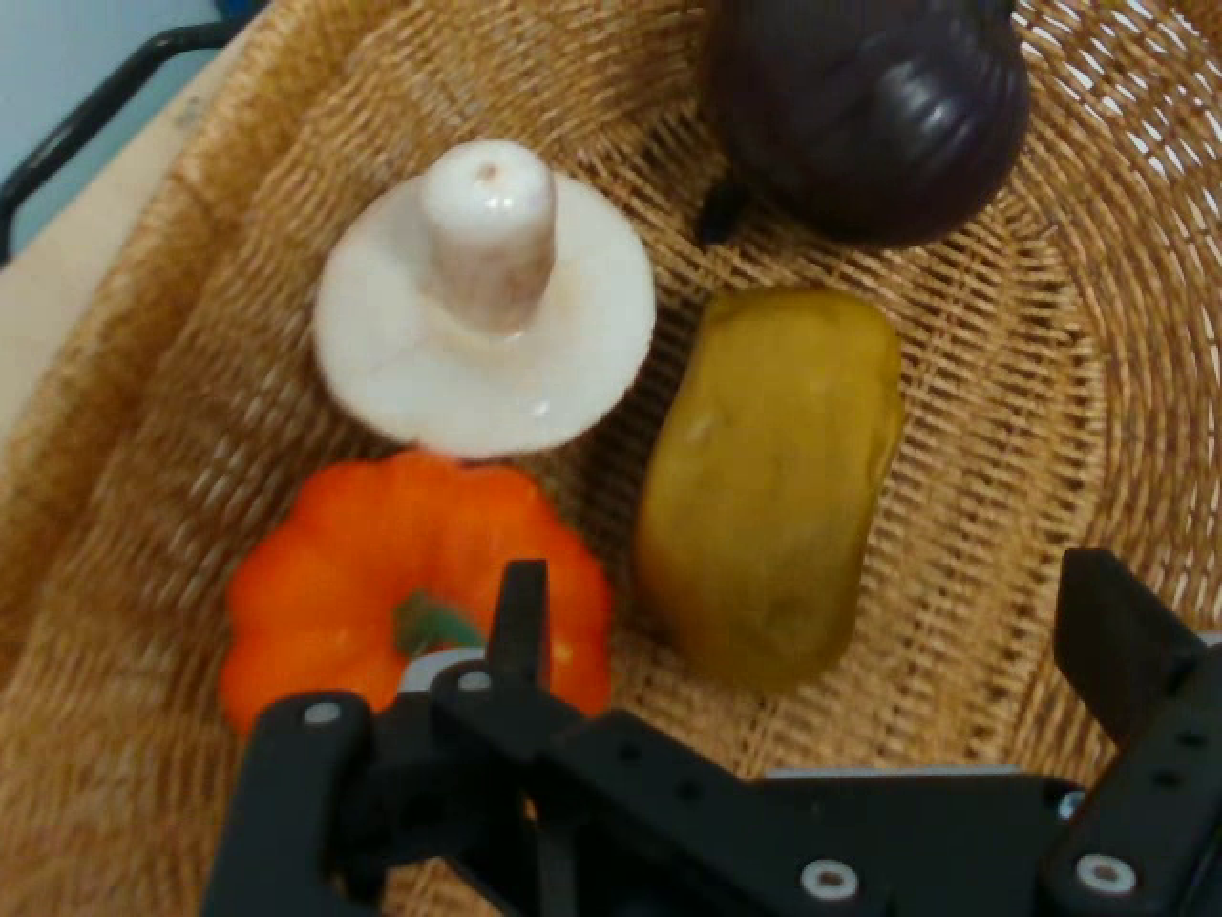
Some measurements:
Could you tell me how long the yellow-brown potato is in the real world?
9.1 cm
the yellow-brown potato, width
4.8 cm
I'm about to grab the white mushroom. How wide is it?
7.8 cm
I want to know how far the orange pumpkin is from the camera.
22.8 cm
